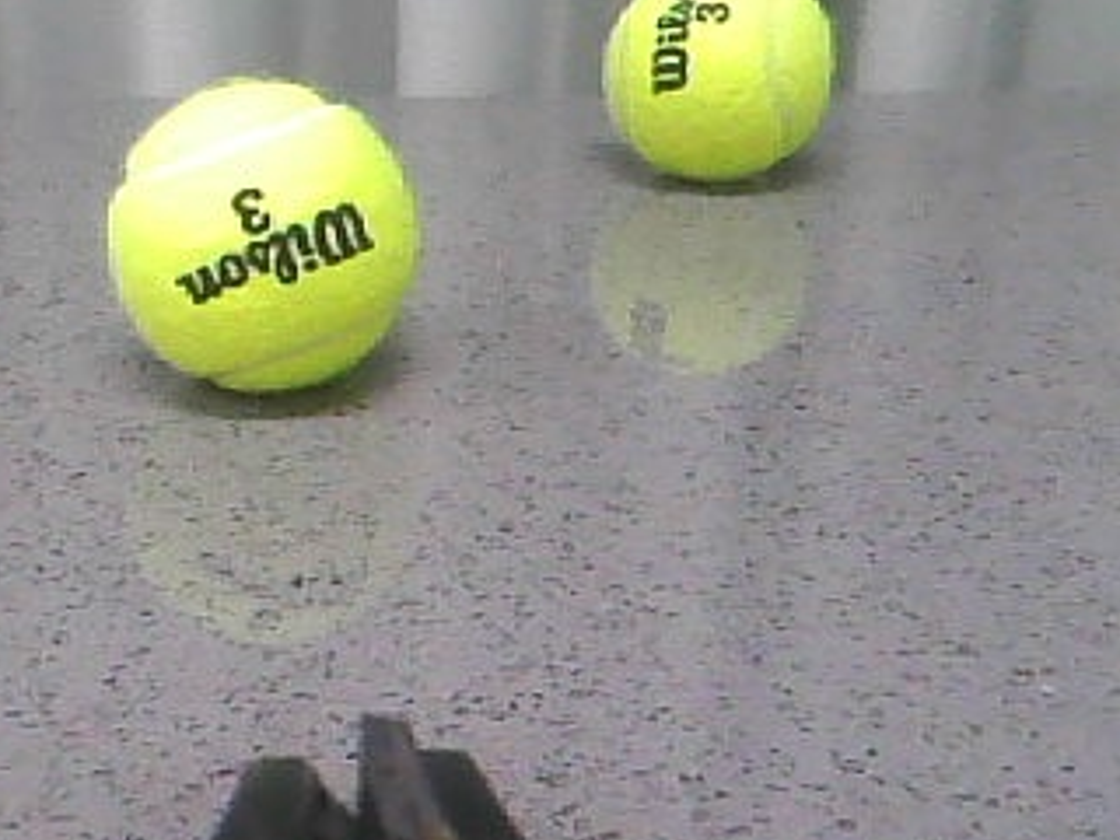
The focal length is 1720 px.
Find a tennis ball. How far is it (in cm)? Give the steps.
Location: (264, 236)
Opposite edges: (106, 236), (418, 236)
Apparent span = 418 - 106 = 312 px
Actual span ~ 6.6 cm
Distance from the camera = focal length * actual span / apparent span = 1720 * 6.6 / 312 = 36.4 cm
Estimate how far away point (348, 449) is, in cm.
36.0
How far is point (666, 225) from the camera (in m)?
0.497
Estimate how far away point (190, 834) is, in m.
0.243
